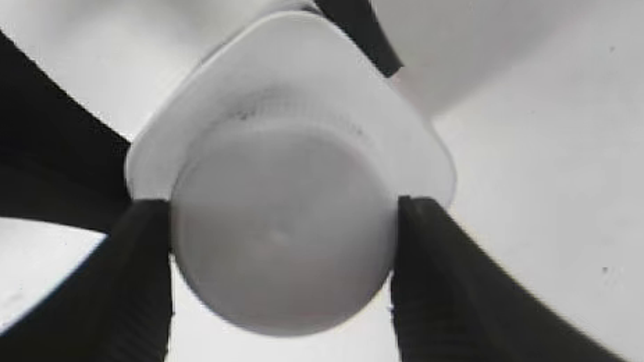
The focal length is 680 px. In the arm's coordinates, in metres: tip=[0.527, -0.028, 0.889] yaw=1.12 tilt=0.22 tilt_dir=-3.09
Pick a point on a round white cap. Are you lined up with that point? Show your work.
Round white cap: pixel (278, 229)
Where the gripper would land: (286, 251)
Offset right in the image ≈ -0.001 m
Offset up in the image ≈ 0.006 m
Image right, in the arm's axes = (cos(yaw), sin(yaw)) = (cos(1.12), sin(1.12)) = (0.436, 0.900)
Image up, in the arm's axes = (-sin(yaw), cos(yaw)) = (-0.900, 0.436)
Move = offset right × image right + offset up × image up = -0.001 × (0.436, 0.900) + 0.006 × (-0.900, 0.436) = (-0.006, 0.002) m
New position = tip + move = (0.527, -0.028) + (-0.006, 0.002) = (0.521, -0.026) m
Length of the move = √((-0.006)² + 0.002²) = 0.006 m
Lined up (within 0.02 m)? 0.006 < 0.02, so yes
